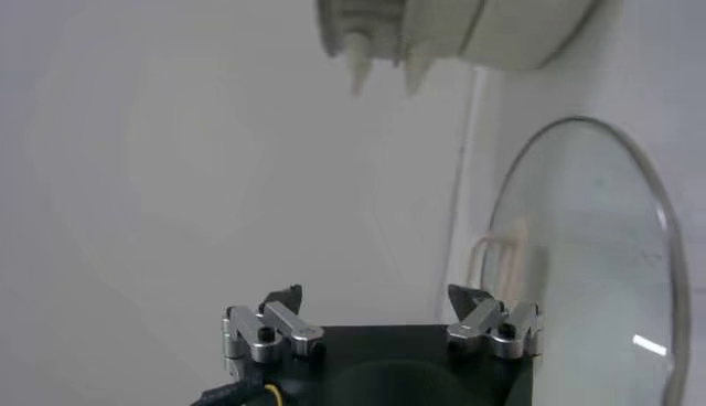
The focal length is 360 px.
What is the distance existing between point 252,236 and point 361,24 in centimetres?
49.0

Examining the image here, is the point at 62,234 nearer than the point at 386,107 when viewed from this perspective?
No

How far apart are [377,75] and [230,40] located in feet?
0.910

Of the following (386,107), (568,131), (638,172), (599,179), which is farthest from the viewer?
(386,107)

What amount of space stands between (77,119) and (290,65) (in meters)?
0.443

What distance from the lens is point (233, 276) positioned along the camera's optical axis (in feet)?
2.329

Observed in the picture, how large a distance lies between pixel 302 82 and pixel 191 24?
234 mm

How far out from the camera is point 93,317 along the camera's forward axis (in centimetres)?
74.6

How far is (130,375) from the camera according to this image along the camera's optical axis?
755 millimetres

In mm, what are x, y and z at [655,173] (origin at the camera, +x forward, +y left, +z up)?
(206, -172, 19)

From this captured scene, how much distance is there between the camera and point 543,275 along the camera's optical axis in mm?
317

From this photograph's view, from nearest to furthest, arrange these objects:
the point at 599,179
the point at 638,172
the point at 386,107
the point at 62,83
the point at 638,172 < the point at 599,179 < the point at 386,107 < the point at 62,83

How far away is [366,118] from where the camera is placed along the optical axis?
2.157 feet

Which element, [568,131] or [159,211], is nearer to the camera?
[568,131]

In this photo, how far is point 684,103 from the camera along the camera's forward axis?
0.192m

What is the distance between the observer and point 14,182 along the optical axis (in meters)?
0.732

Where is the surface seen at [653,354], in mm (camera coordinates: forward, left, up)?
(194, -161, -80)

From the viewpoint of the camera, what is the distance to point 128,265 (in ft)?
2.384

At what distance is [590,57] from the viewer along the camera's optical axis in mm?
282

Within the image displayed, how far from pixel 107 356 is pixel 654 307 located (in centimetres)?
92.2

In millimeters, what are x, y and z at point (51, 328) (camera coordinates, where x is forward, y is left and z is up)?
(757, 644, -256)

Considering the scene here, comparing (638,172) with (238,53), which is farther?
(238,53)

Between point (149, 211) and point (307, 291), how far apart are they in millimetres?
349
